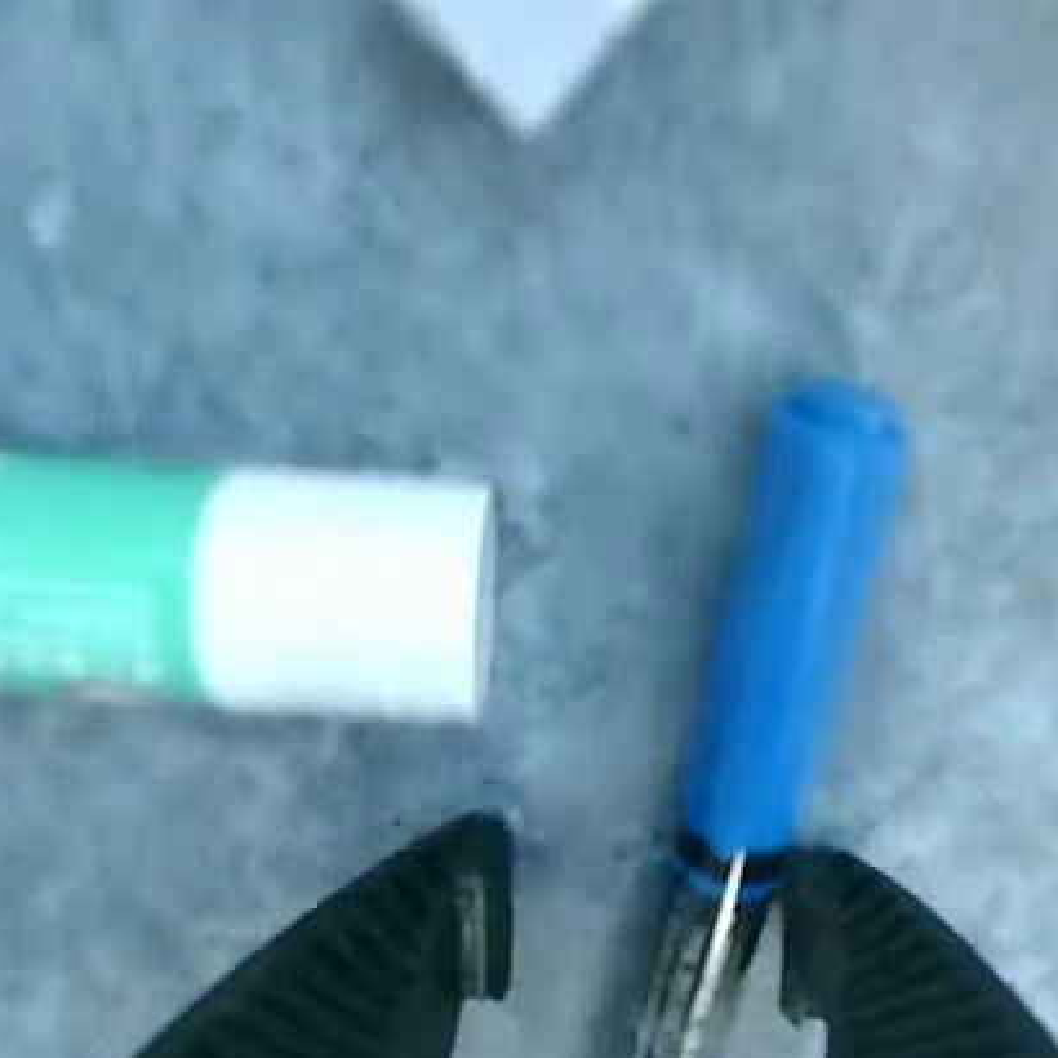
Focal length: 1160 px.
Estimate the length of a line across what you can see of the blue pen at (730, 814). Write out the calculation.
Real size ≈ 1.1 cm
Opposite edges: (684, 803), (792, 831)
Size in the image = sqrt((792 - 684)^2 + (831 - 803)^2) = 112 px
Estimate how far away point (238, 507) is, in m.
0.099
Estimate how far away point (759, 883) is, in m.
0.122
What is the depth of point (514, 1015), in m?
0.136
